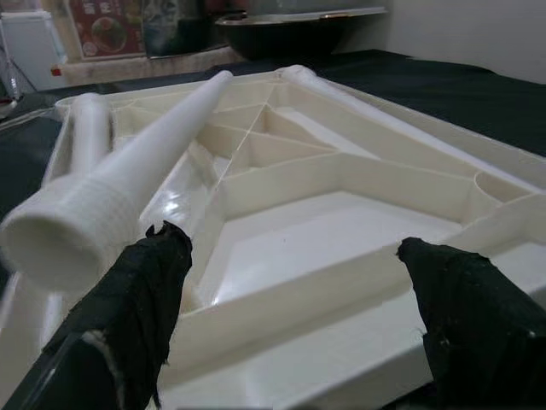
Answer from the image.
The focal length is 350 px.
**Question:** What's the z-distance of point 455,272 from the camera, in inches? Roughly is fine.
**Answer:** ~3 in

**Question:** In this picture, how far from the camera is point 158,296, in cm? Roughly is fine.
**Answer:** ~8 cm

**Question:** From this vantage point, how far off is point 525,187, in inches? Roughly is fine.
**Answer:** ~8 in

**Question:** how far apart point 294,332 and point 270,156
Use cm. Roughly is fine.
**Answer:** ~18 cm

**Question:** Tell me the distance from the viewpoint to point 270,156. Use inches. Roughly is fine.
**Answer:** ~12 in

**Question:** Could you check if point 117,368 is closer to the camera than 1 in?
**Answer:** no

